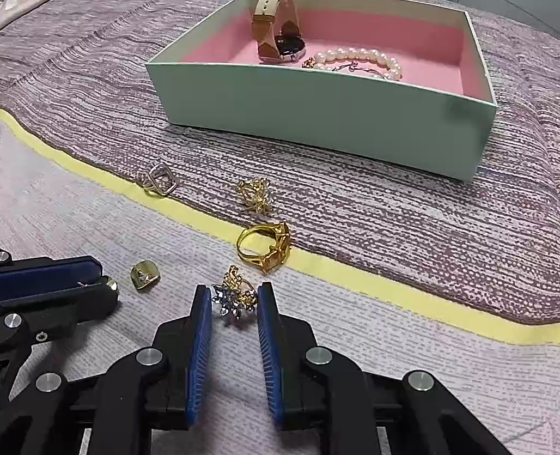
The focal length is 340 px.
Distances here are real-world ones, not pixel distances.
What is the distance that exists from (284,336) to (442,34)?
10.25 inches

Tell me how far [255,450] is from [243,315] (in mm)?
54

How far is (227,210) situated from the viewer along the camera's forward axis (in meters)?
0.166

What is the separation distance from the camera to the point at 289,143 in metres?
0.191

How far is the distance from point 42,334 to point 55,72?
320 mm

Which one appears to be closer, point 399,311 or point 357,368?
point 357,368

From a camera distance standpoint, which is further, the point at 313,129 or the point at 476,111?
the point at 313,129

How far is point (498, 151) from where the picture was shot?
0.563 feet

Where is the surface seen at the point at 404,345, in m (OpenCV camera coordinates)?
(0.048, 0.045, 0.117)

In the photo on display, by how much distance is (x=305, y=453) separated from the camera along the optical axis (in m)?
0.089

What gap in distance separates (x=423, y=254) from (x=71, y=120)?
0.909ft

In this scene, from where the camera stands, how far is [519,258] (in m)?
0.130

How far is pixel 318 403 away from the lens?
0.071 meters

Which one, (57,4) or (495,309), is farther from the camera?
(57,4)

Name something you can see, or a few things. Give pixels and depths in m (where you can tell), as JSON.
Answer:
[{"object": "gold ring", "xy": [265, 246]}, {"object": "mint box", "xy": [318, 110], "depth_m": 0.163}, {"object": "brown-strap watch", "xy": [273, 23]}, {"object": "silver ring", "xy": [159, 180]}, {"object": "pearl bracelet", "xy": [362, 58]}, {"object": "flower-shaped brooch", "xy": [235, 297], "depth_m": 0.129}]

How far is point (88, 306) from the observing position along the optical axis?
0.394 ft

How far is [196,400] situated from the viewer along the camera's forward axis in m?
0.073

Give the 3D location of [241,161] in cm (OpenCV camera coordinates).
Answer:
(-2.2, -3.7, 18.5)
